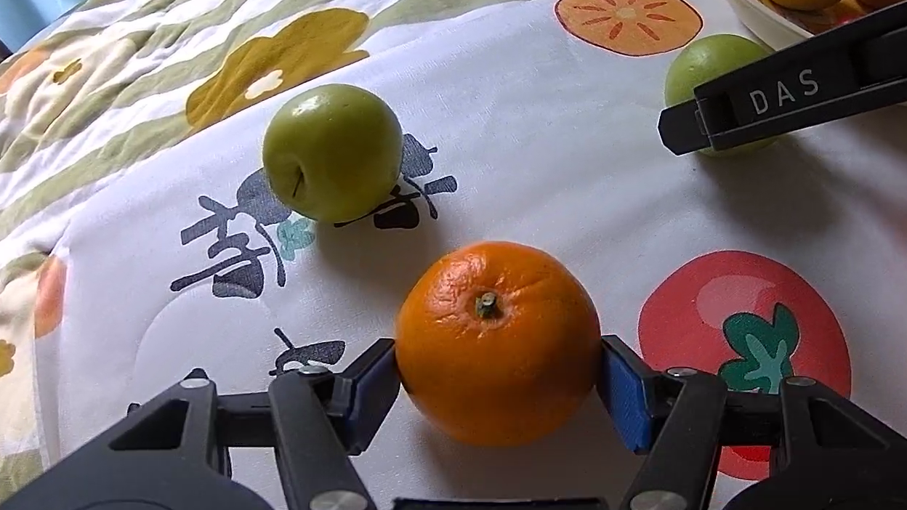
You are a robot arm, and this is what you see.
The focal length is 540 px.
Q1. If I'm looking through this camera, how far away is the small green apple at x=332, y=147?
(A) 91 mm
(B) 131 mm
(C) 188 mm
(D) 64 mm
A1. (C)

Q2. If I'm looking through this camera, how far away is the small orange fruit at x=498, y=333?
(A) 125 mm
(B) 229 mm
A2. (A)

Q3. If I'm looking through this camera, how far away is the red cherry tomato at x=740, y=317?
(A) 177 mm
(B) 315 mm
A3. (A)

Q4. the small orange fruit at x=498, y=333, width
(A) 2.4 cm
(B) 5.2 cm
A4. (B)

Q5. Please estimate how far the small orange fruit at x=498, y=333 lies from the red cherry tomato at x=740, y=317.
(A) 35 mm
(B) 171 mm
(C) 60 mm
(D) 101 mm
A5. (D)

